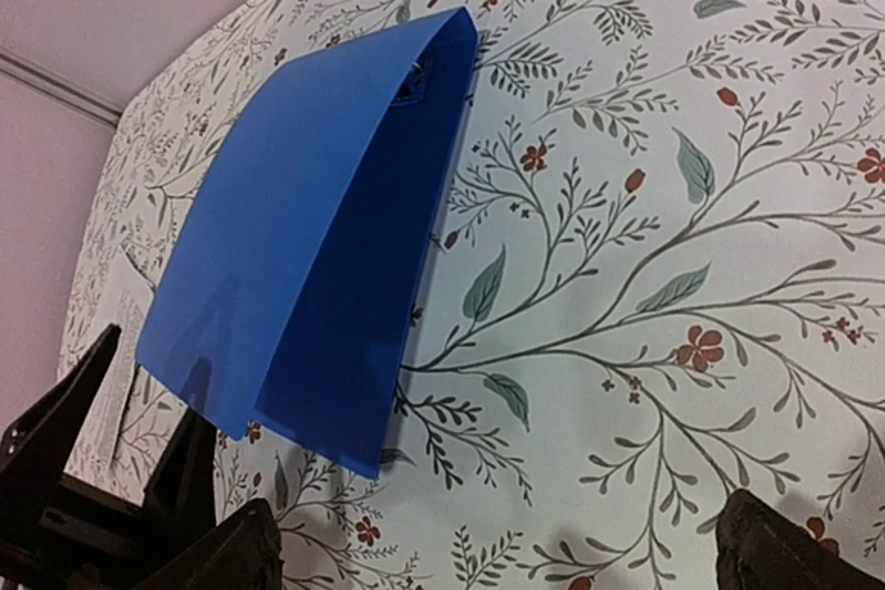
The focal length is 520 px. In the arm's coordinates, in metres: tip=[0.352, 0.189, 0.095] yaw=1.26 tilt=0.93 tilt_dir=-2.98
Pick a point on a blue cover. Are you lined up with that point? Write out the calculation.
Blue cover: pixel (277, 325)
Spot straight below the gripper: (629, 492)
Offset right in the image ≈ -0.102 m
Offset up in the image ≈ 0.061 m
Image right, in the arm's axes = (cos(yaw), sin(yaw)) = (cos(1.26), sin(1.26)) = (0.306, 0.952)
Image up, in the arm's axes = (-sin(yaw), cos(yaw)) = (-0.952, 0.306)
Move = offset right · image right + offset up · image up = -0.102 · (0.306, 0.952) + 0.061 · (-0.952, 0.306) = (-0.089, -0.078) m
Goal = tip + move = (0.352, 0.189) + (-0.089, -0.078) = (0.263, 0.111) m
Distance to move = √((-0.089)² + (-0.078)²) = 0.118 m
Lined up (within 0.02 m)? 0.118 ≥ 0.02, so no
